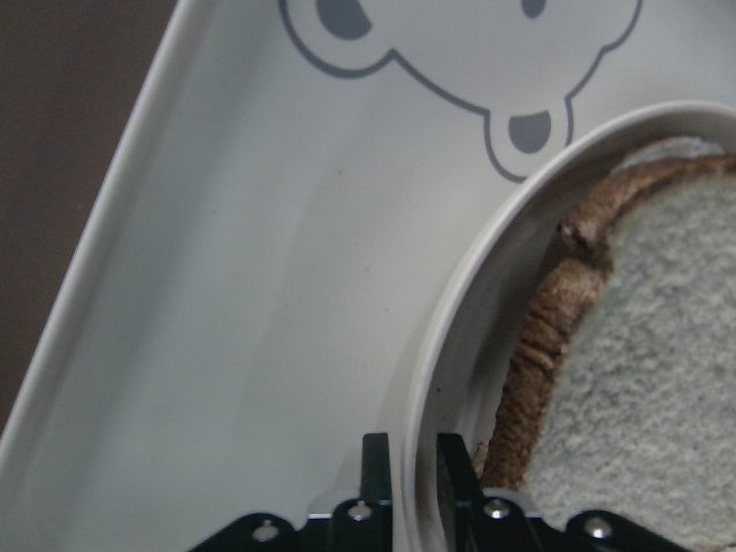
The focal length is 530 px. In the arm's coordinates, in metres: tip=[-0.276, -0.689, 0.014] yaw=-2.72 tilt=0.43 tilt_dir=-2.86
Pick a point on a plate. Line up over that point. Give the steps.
Plate: pixel (481, 307)
Spot straight below the gripper: (412, 469)
Error right in the picture: about 0.020 m
Error up in the picture: about 0.048 m
Picture right, in the arm's axes = (cos(yaw), sin(yaw)) = (cos(-2.72), sin(-2.72)) = (-0.912, -0.409)
Picture up, in the arm's axes = (-sin(yaw), cos(yaw)) = (0.409, -0.912)
Move = error right * picture right + error up * picture up = 0.020 * (-0.912, -0.409) + 0.048 * (0.409, -0.912) = (0.001, -0.052) m
New position = tip + move = (-0.276, -0.689) + (0.001, -0.052) = (-0.275, -0.741) m
Distance to move = sqrt(0.001^2 + (-0.052)^2) = 0.052 m
Lined up already (within 0.02 m)? 0.052 >= 0.02, so no
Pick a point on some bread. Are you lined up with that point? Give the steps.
Bread: pixel (616, 413)
Spot straight below the gripper: (412, 469)
Error right in the picture: about 0.050 m
Error up in the picture: about 0.019 m
Picture right, in the arm's axes = (cos(yaw), sin(yaw)) = (cos(-2.72), sin(-2.72)) = (-0.912, -0.409)
Picture up, in the arm's axes = (-sin(yaw), cos(yaw)) = (0.409, -0.912)
Move = error right * picture right + error up * picture up = 0.050 * (-0.912, -0.409) + 0.019 * (0.409, -0.912) = (-0.038, -0.038) m
New position = tip + move = (-0.276, -0.689) + (-0.038, -0.038) = (-0.314, -0.727) m
Distance to move = sqrt((-0.038)^2 + (-0.038)^2) = 0.054 m
Lined up (within 0.02 m)? 0.054 >= 0.02, so no
